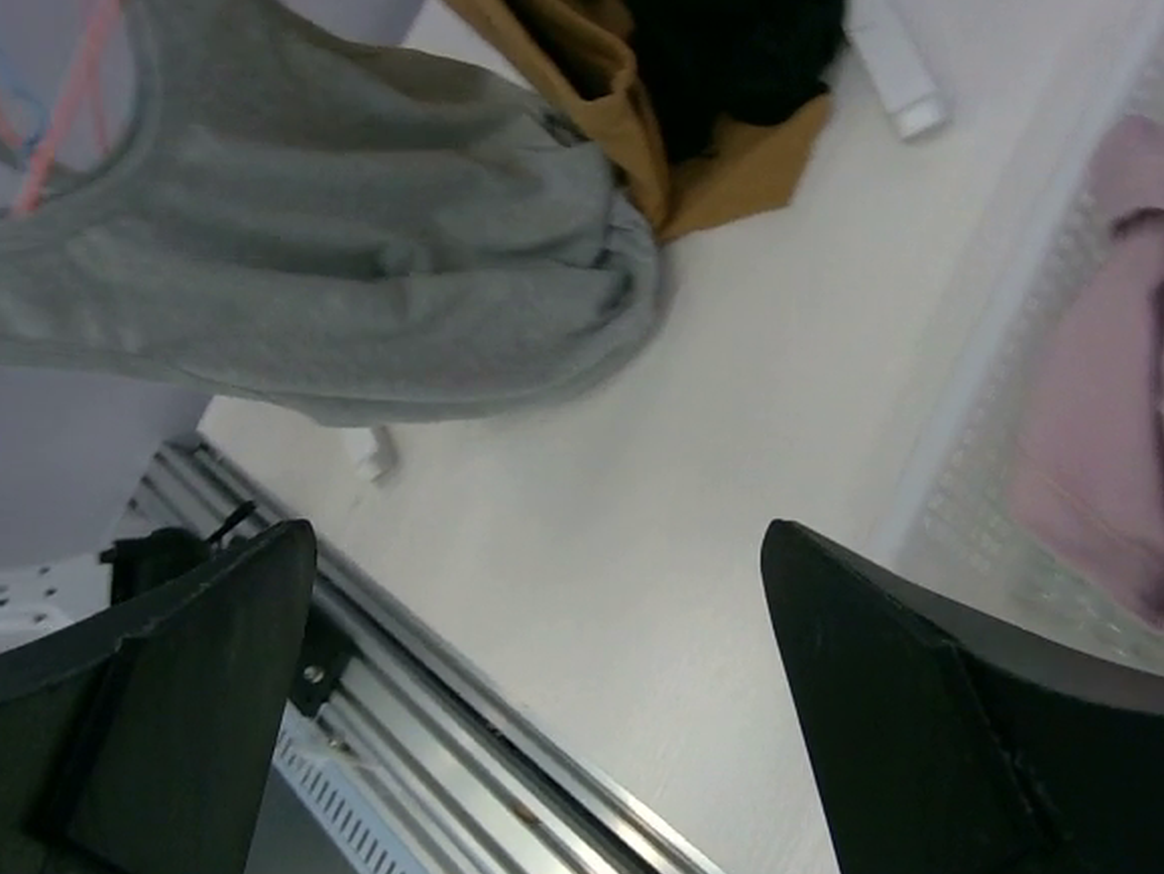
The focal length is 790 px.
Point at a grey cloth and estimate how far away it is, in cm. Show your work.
Pixel: (333, 229)
Edge pixels: (256, 397), (315, 26)
Size in the image = √((315 - 256)² + (397 - 26)²) = 376 px
Physical size ≈ 19.5 cm
Distance = focal length × physical size / size in the image = 790 × 19.5 / 376 = 41.0 cm
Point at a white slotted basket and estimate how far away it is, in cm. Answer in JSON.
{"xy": [949, 535], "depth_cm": 34.4}
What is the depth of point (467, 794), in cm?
52.4
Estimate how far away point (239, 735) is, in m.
0.111
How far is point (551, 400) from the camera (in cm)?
58.1
